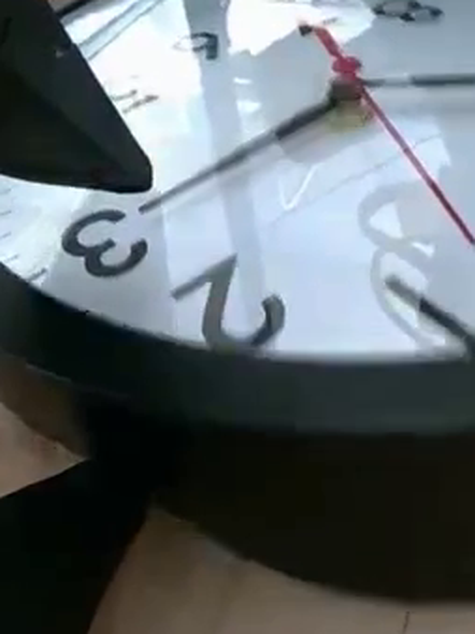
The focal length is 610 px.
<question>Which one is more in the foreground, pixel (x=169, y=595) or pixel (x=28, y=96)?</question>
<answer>Pixel (x=28, y=96).</answer>
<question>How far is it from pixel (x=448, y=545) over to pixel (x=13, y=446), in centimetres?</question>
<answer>7.6 cm.</answer>
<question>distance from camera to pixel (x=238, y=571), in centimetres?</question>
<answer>9.4 cm.</answer>
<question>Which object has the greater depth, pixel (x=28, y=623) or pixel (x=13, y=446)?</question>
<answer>Pixel (x=13, y=446).</answer>
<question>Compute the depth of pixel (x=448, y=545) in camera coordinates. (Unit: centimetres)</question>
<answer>8.1 cm.</answer>
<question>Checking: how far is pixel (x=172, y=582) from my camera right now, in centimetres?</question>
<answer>9.4 cm.</answer>
